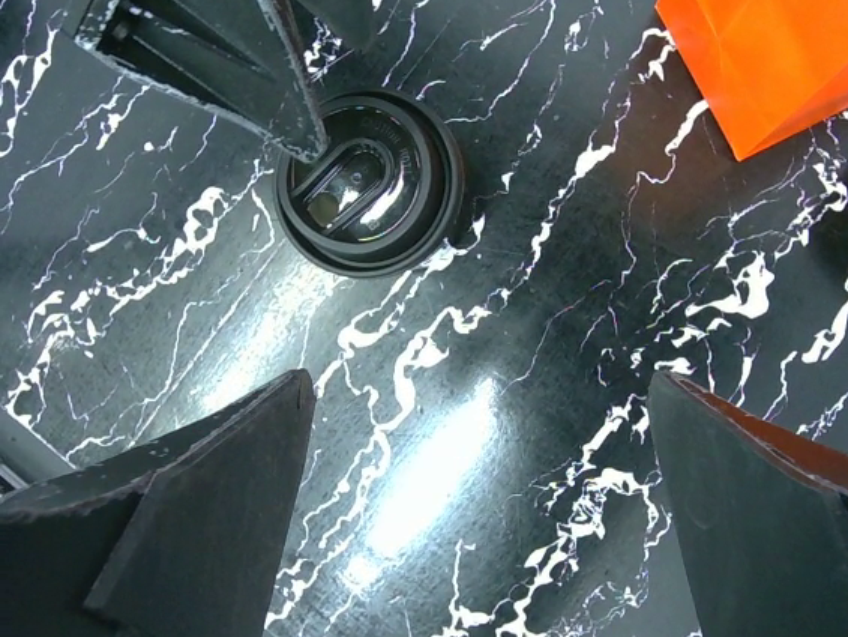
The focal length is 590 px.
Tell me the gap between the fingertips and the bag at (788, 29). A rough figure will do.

Distance is 222mm.

